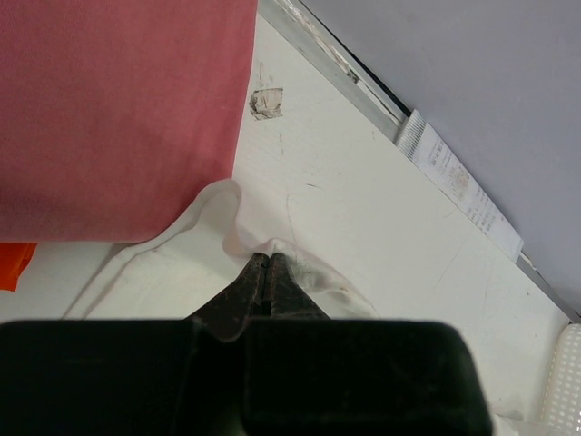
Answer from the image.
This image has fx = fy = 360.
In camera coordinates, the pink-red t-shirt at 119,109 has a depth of 158 millimetres.
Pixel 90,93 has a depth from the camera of 150 millimetres.
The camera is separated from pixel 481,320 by 447 millimetres.
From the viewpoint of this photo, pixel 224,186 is 208 millimetres away.
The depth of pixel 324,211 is 287 millimetres.
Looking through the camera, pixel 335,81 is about 315 millimetres away.
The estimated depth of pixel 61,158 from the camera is 144 millimetres.
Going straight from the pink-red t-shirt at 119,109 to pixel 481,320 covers 468 millimetres.
